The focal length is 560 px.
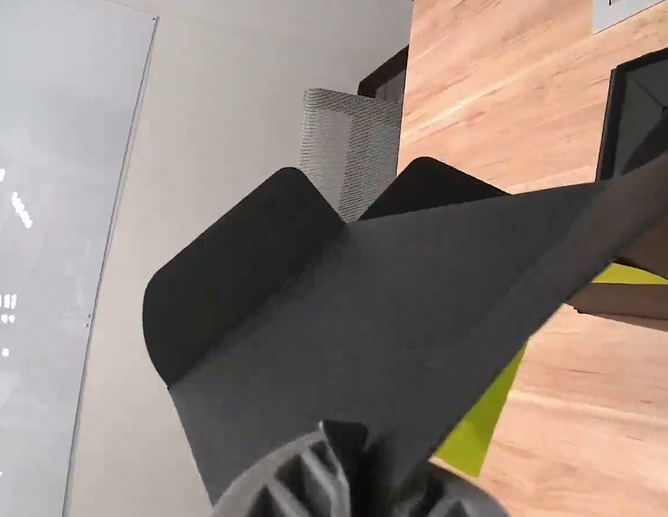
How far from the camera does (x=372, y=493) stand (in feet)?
0.34

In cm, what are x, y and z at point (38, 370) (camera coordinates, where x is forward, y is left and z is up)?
(235.2, 128.4, -47.7)

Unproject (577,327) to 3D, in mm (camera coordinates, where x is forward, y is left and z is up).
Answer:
(619, -281, -78)

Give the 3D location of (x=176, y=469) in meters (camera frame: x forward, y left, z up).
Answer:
(2.546, 0.747, -0.982)

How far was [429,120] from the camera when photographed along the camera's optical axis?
103.0 centimetres

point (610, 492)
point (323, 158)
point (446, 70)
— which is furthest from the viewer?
point (323, 158)

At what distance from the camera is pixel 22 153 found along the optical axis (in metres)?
2.39

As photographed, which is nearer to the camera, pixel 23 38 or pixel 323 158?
pixel 323 158

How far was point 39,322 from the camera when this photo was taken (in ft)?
7.78

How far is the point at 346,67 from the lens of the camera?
3029mm

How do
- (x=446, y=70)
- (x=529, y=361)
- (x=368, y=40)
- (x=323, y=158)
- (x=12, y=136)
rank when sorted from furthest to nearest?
1. (x=368, y=40)
2. (x=12, y=136)
3. (x=323, y=158)
4. (x=446, y=70)
5. (x=529, y=361)

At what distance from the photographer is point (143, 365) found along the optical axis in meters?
2.53

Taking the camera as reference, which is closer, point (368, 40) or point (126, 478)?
point (126, 478)

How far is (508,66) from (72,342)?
7.298ft

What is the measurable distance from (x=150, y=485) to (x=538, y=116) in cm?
242.3

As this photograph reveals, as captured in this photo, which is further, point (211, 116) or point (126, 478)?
point (211, 116)

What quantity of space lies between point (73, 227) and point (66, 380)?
0.67 metres

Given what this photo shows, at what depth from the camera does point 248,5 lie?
2.54 meters

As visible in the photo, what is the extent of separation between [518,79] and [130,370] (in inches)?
87.25

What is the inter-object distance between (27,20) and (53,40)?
147 mm

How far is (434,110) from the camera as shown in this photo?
3.350 feet

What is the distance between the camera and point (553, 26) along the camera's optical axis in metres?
0.76

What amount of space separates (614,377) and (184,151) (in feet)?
7.97
